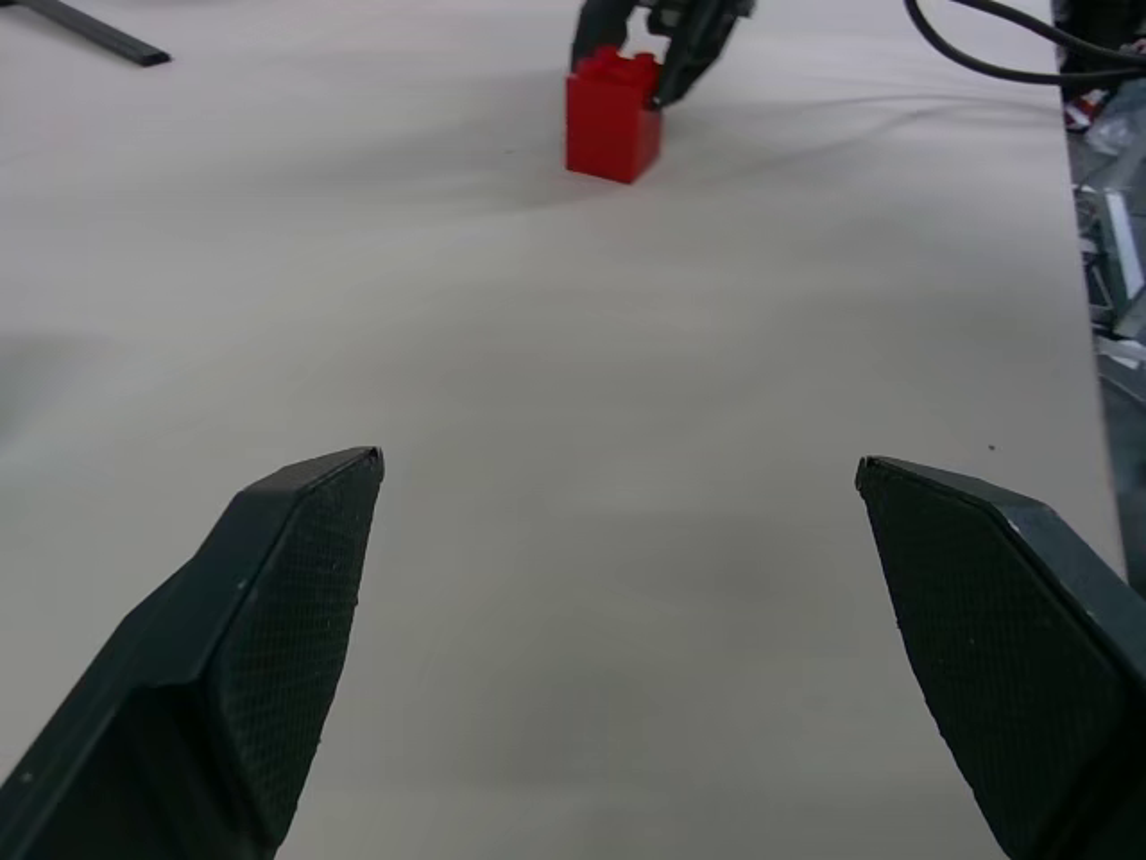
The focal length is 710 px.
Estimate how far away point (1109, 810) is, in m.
0.058
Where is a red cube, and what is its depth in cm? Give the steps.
Position in the image: (613, 120)
Opposite edges: (611, 179), (615, 48)
Size in pixels = √((615 - 611)² + (179 - 48)²) = 131 px
Real size ≈ 5.0 cm
Depth = focal length · real size / size in pixels = 710 · 5.0 / 131 = 27.1 cm
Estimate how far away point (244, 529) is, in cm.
7.1
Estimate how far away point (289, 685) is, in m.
0.070
